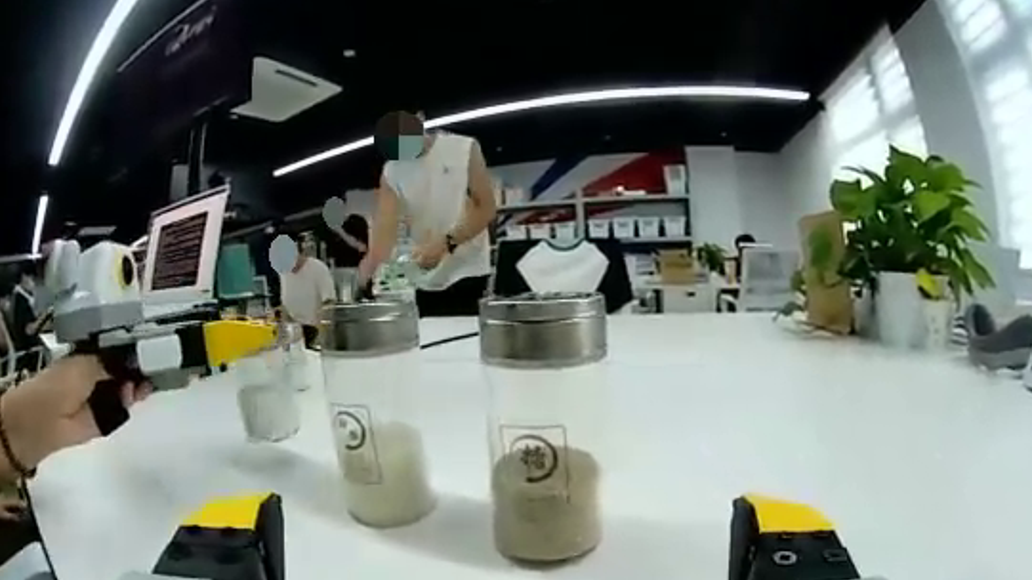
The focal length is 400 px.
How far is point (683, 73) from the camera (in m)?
3.021
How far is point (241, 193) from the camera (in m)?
1.700
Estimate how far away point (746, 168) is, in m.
4.148
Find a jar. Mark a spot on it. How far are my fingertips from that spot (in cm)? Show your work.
Where the fingertips would meet: at (541, 484), depth ≈ 12.8 cm
Jar: at (542, 340), depth ≈ 14.4 cm
Forward = object depth − fingertip depth = 14.4 − 12.8 = 1.6 cm
Right of the fingertips ≈ 0.1 cm
Down from the fingertips ≈ -4.8 cm
Total distance = √(forward² + right² + down²) = √(1.6² + 0.1² + (-4.8)²) = 5.1 cm
